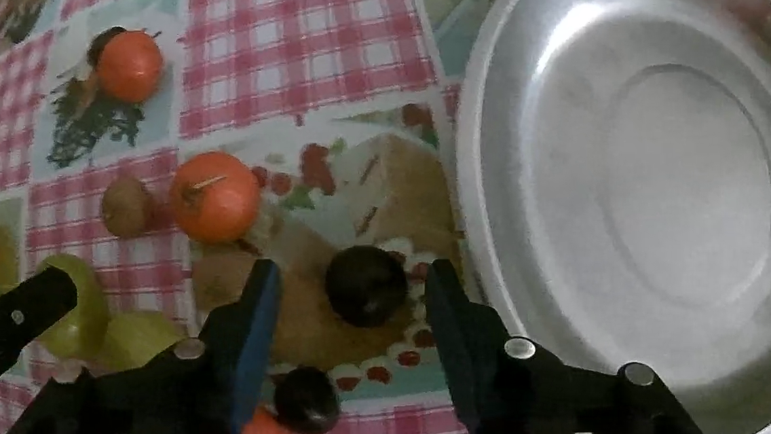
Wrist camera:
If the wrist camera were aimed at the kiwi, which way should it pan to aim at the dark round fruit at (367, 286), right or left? Right.
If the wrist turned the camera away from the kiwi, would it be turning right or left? Right.
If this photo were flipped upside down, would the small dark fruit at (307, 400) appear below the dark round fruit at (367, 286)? No.
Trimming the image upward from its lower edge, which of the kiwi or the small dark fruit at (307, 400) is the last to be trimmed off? The kiwi.
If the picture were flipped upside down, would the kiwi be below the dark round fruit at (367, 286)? Yes.
